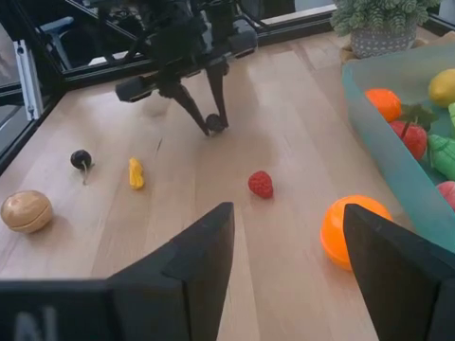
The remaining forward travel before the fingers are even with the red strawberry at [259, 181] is 18.4 centimetres.
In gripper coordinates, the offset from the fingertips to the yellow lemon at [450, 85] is 19.8 centimetres right, 2.2 centimetres up and 25.5 centimetres forward.
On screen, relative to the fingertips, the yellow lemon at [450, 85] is higher.
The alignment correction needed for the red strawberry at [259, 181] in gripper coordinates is 1.6 centimetres left and 6.4 centimetres down.
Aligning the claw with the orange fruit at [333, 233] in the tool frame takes 4.1 centimetres right and 7.0 centimetres down.
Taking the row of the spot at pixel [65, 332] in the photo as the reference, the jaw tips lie above it.
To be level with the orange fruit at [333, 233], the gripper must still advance 10.0 centimetres.
